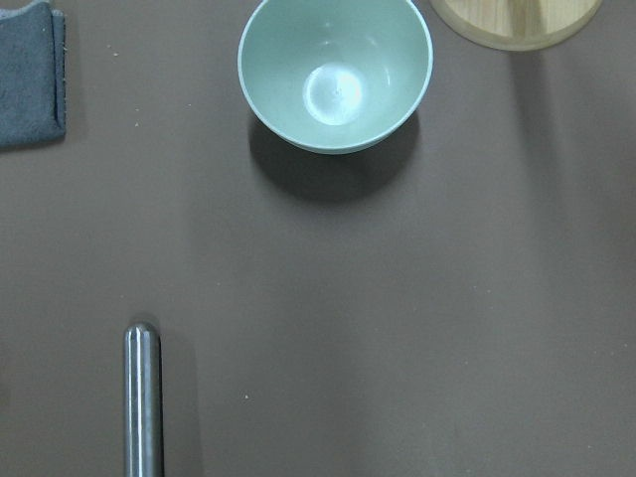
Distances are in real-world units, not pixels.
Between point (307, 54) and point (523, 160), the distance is 0.186m.
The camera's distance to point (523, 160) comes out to 0.351m.
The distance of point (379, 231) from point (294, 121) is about 0.105m.
